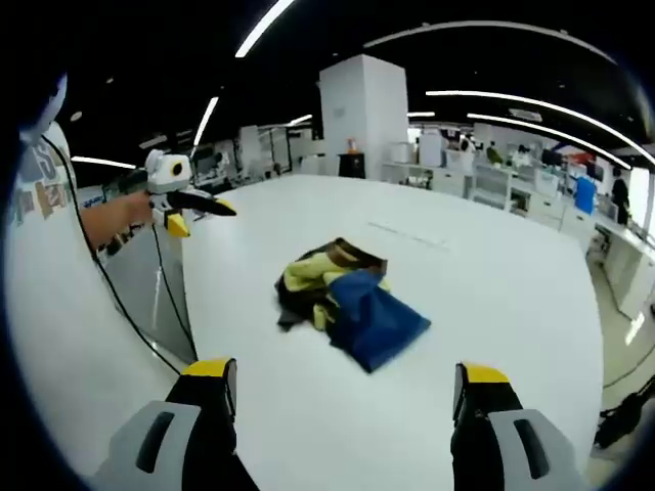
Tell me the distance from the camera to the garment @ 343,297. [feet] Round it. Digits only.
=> 1
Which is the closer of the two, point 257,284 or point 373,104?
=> point 257,284
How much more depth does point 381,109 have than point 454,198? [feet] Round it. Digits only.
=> 5
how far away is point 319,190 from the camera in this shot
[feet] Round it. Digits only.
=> 4
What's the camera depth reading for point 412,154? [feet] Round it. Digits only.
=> 8
